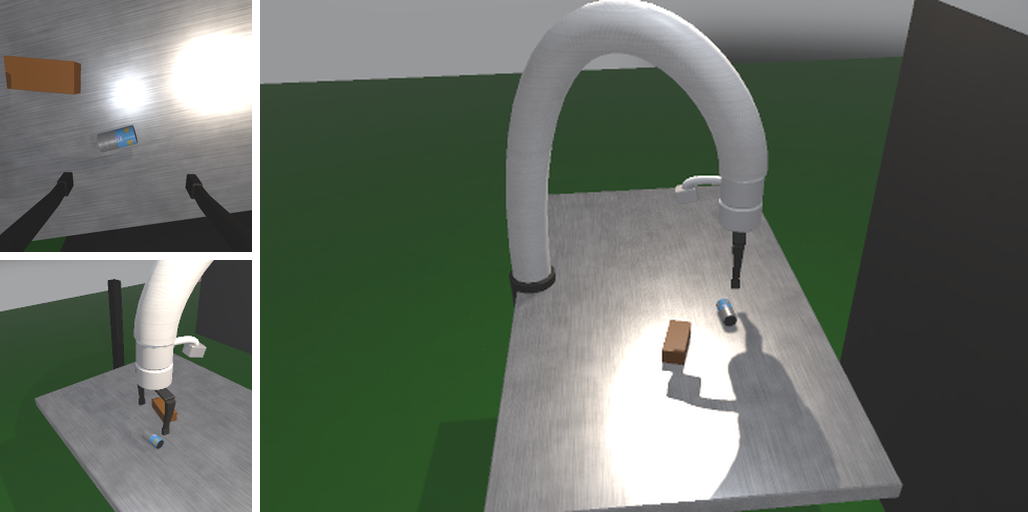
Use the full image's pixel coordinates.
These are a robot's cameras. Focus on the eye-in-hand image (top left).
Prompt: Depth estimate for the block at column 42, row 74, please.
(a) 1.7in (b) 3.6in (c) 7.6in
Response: (c)

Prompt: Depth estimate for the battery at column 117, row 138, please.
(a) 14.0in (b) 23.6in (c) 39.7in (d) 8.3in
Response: (d)

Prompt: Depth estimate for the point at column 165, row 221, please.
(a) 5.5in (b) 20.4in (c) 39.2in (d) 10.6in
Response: (d)

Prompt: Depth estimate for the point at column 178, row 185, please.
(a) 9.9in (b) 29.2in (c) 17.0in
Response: (a)

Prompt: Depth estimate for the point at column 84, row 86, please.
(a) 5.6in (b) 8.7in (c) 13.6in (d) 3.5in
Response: (b)

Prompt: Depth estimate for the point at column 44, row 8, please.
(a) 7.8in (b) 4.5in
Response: (a)

